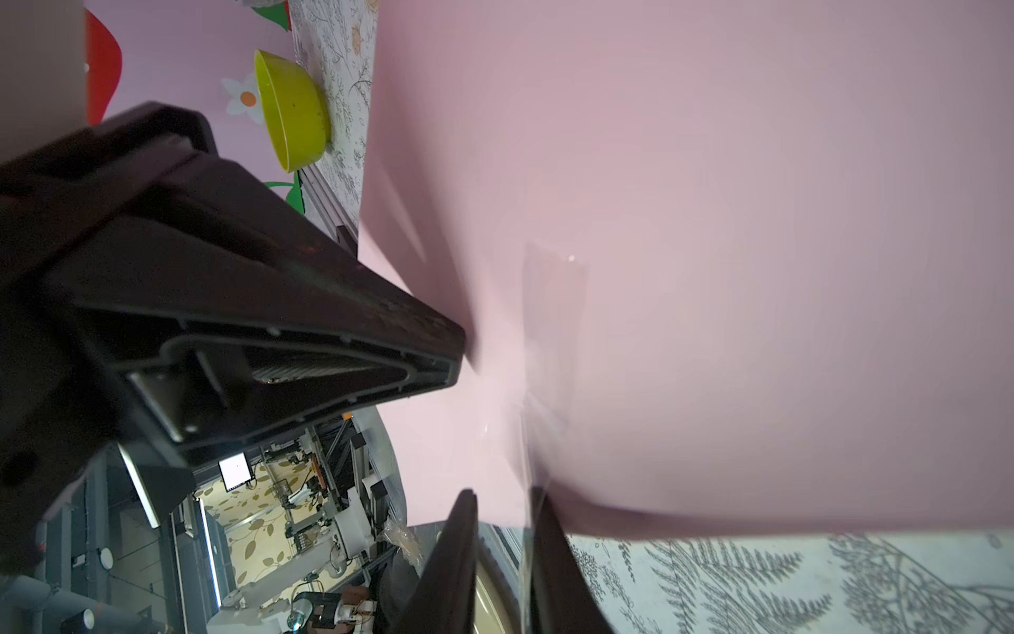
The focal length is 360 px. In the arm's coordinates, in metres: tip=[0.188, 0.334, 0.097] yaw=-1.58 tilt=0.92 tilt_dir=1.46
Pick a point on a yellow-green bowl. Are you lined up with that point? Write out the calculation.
Yellow-green bowl: at (293, 106)
Where the gripper would land if lowered vertically: (667, 389)
Gap right in the image ≈ -0.402 m
Gap up in the image ≈ 0.123 m
Image right, in the arm's axes = (cos(yaw), sin(yaw)) = (cos(-1.58), sin(-1.58)) = (-0.009, -1.000)
Image up, in the arm's axes = (-sin(yaw), cos(yaw)) = (1.000, -0.009)
Move = gap right × image right + gap up × image up = -0.402 × (-0.009, -1.000) + 0.123 × (1.000, -0.009) = (0.127, 0.401) m
New position = tip + move = (0.188, 0.334) + (0.127, 0.401) = (0.315, 0.735) m
Length of the move = √(0.127² + 0.401²) = 0.421 m
Lined up (within 0.02 m)? 0.421 ≥ 0.02, so no
